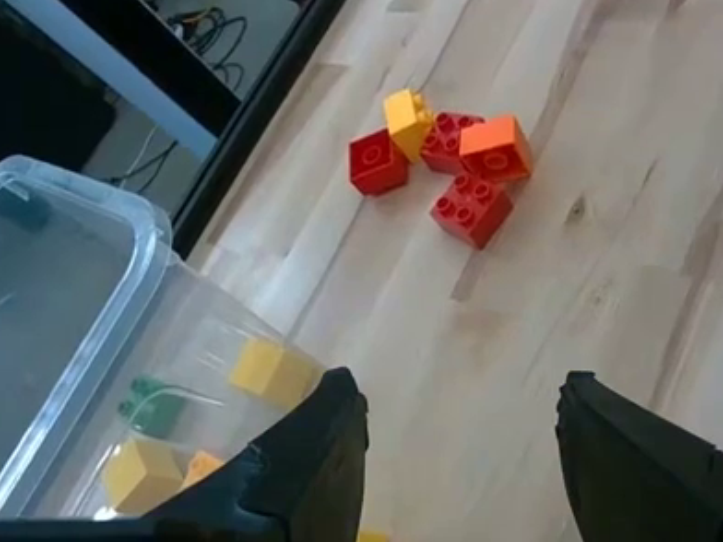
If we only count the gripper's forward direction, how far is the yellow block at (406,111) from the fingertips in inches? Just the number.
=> 11
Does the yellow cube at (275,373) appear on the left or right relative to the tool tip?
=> left
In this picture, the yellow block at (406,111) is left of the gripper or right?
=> left
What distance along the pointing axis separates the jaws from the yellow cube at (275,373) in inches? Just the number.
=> 8
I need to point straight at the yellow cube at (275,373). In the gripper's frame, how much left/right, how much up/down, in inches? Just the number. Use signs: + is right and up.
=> -3, -4
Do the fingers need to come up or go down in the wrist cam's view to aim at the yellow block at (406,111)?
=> up
